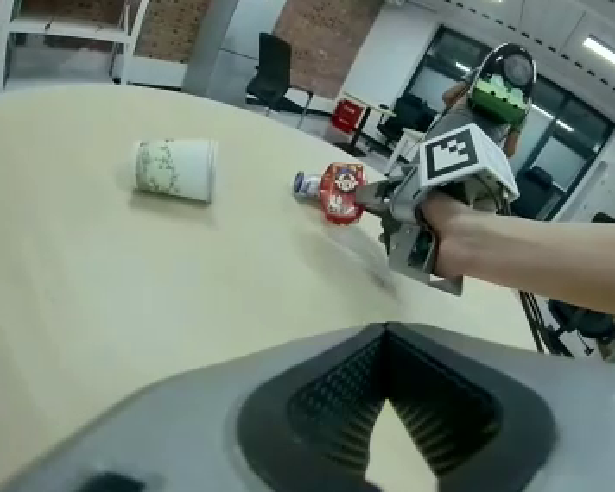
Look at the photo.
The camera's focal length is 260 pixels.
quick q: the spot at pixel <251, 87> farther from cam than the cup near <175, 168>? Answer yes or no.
yes

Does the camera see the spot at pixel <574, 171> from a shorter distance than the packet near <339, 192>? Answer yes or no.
no

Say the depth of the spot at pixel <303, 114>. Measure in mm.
2392 mm

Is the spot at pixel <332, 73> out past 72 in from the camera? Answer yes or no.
yes

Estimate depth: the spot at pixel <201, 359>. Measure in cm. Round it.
19 cm

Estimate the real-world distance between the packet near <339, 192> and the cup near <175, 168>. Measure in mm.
208 mm

